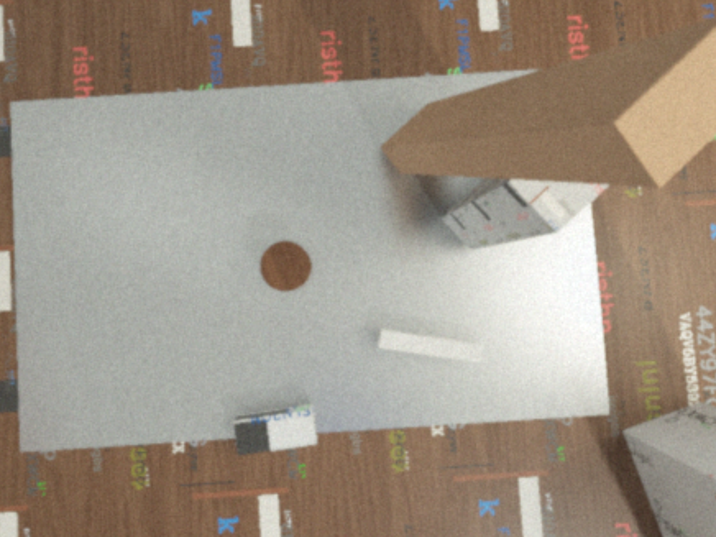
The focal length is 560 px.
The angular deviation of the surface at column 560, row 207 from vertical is 90 deg.
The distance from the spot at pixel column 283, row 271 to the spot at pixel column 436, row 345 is 4.6 inches.
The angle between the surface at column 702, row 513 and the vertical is 0 deg.
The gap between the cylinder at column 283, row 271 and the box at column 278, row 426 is 3.2 inches.
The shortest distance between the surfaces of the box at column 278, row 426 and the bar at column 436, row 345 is 2.4 inches.
